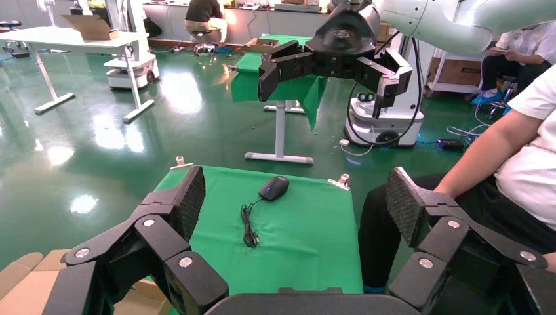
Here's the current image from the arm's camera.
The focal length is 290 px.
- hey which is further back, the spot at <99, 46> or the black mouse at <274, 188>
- the spot at <99, 46>
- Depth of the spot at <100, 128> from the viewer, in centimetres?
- 262.0 cm
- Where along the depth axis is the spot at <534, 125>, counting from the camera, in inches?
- 23.5 in
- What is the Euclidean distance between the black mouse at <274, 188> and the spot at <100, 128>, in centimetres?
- 242.8 cm
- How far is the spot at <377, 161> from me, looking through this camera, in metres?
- 2.284 m
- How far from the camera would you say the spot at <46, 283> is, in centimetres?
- 58.8 cm
